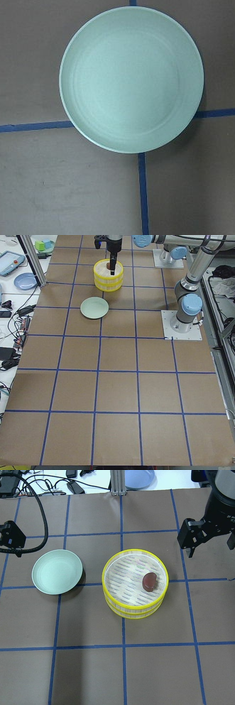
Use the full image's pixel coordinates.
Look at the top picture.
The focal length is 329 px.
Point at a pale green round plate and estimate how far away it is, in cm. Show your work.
Pixel: (130, 78)
Edges: (59, 80), (203, 80)
Apparent span = 203 − 59 = 144 px
Actual span ≈ 19.8 cm
Distance from the camera = focal length × actual span / apparent span = 329 × 19.8 / 144 = 45.2 cm
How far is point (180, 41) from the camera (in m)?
0.452
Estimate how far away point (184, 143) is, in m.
0.486
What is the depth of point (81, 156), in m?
0.497
